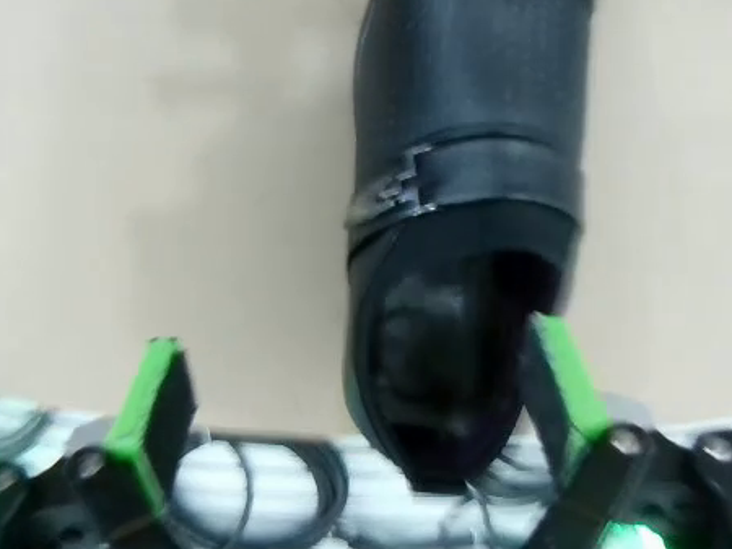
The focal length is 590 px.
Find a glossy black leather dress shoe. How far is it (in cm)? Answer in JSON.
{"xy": [464, 221], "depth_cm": 18.2}
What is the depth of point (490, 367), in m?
0.21
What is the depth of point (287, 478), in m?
0.48
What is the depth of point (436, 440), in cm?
21.0
